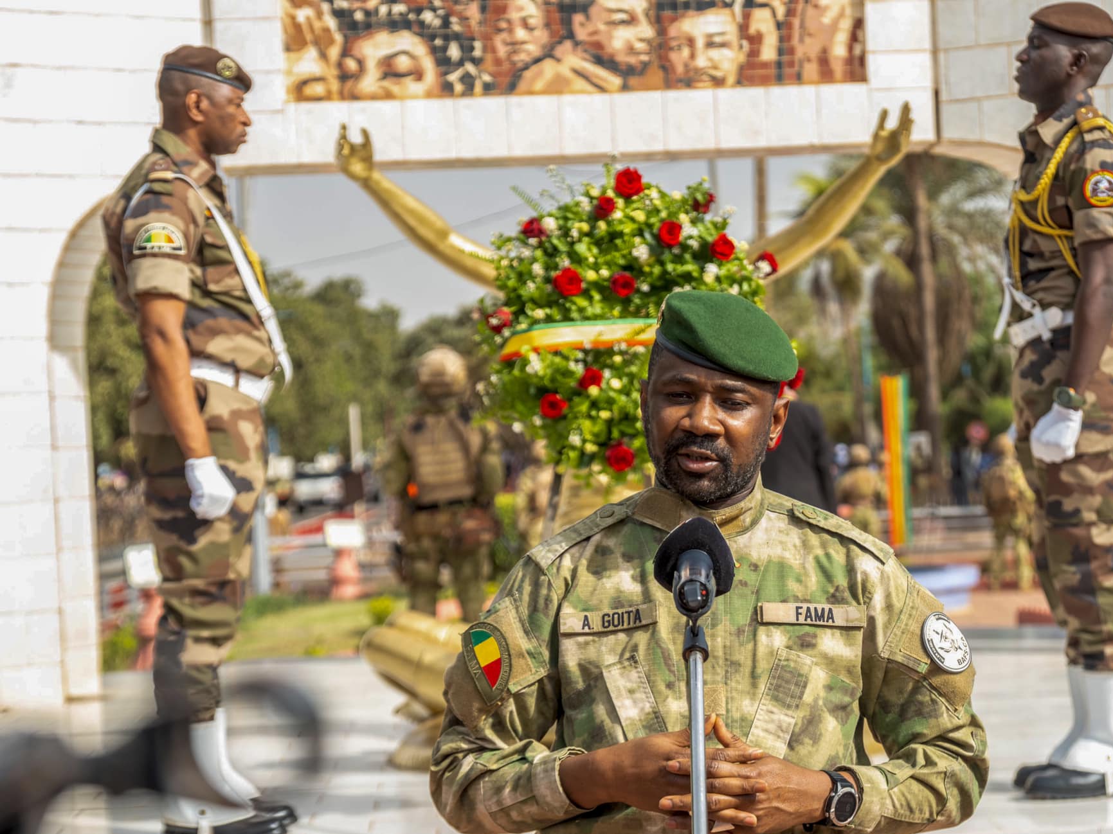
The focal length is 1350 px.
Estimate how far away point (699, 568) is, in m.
1.873
